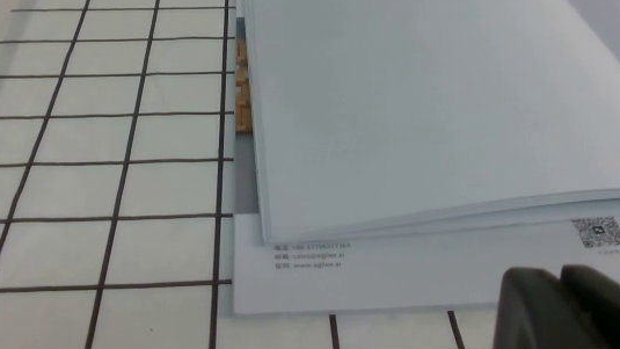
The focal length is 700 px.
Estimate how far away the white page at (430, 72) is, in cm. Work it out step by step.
Real span ≈ 21.5 cm
Edge pixels: (253, 95), (606, 50)
Apparent span = √((606 − 253)² + (95 − 50)²) = 356 px
Distance = focal length × real span ÷ apparent span = 700 × 21.5 ÷ 356 = 42.3 cm
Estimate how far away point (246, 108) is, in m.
0.41
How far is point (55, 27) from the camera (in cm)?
49.8
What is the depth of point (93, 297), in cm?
31.4
